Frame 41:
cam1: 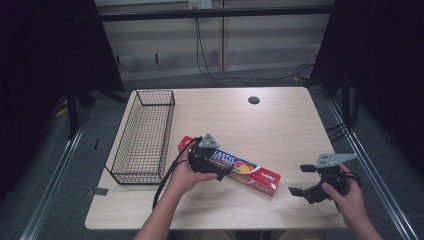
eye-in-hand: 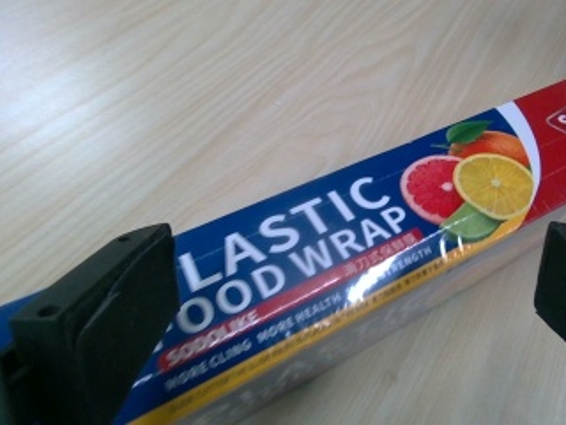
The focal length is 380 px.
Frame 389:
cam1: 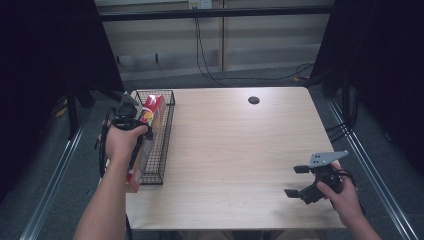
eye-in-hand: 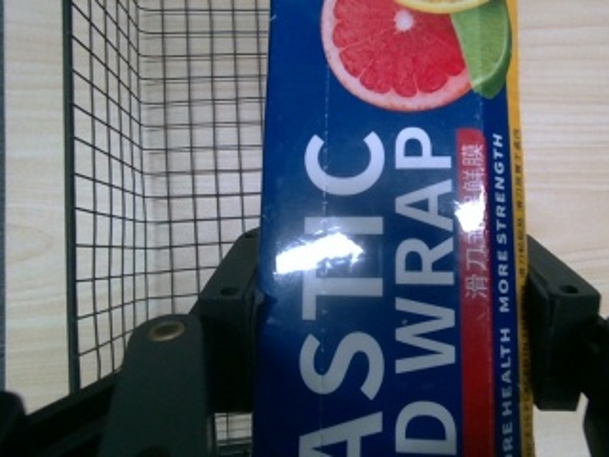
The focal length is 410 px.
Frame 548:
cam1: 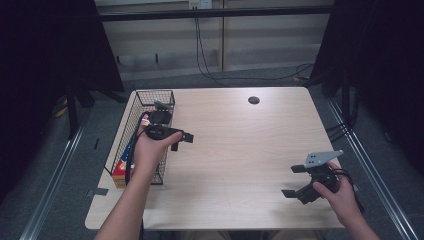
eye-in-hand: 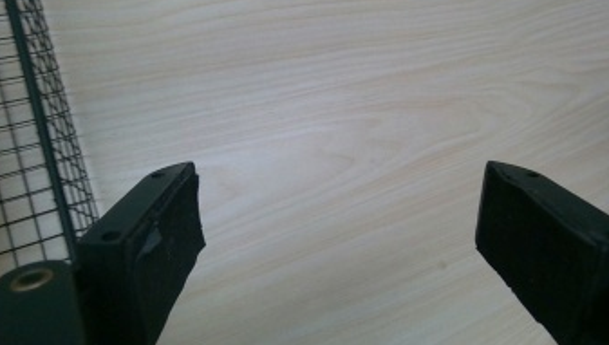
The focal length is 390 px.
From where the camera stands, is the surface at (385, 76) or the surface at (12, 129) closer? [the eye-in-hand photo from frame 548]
The surface at (12, 129).
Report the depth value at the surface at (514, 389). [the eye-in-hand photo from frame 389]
7.0 cm.
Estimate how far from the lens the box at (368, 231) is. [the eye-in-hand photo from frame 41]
12.3 cm.
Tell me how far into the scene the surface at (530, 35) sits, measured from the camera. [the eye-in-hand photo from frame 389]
23.8 cm.
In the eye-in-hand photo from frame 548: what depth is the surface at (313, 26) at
27.7 cm.
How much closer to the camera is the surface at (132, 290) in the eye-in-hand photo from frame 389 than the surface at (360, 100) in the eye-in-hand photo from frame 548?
5.3 cm.
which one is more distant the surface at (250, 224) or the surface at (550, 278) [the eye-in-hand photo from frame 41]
The surface at (250, 224).
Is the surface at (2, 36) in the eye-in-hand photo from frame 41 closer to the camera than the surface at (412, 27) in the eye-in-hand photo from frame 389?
No.
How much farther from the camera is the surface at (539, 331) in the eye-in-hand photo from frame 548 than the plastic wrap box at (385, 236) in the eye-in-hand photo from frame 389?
19.9 cm.
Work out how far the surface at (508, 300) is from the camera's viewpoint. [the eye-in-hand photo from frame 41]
16.1 cm.
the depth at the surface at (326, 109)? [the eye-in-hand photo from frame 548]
26.4 cm.
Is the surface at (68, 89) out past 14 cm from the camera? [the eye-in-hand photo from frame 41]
Yes.
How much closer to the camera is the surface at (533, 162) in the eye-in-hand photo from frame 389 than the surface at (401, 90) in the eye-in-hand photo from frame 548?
5.3 cm.
